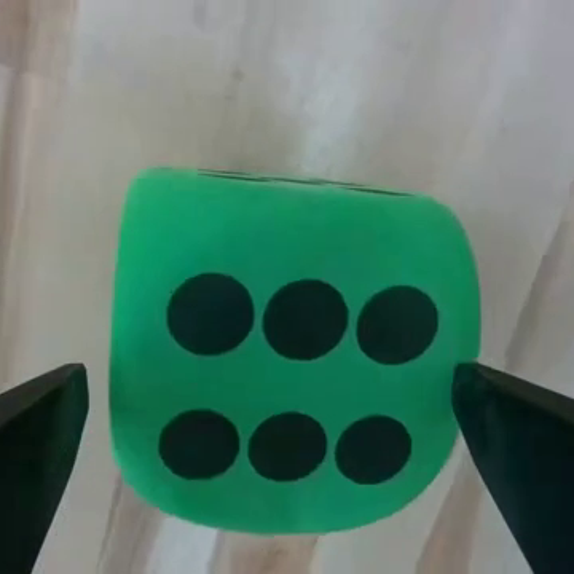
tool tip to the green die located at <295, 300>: 20 mm
